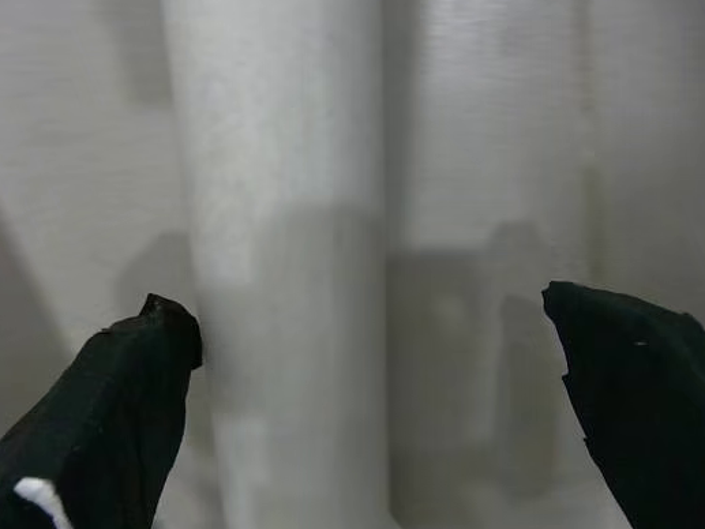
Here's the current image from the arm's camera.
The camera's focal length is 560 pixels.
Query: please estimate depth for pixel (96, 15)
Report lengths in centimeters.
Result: About 10.6 centimeters.
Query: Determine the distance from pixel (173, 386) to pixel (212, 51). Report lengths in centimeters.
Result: Somewhere around 5.1 centimeters.
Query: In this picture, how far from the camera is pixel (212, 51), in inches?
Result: Roughly 3.2 inches.
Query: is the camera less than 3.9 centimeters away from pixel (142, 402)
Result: No.
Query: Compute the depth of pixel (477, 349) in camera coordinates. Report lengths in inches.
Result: The camera is 5.1 inches from pixel (477, 349).
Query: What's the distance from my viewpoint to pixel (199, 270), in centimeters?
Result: I'd say 9.5 centimeters.
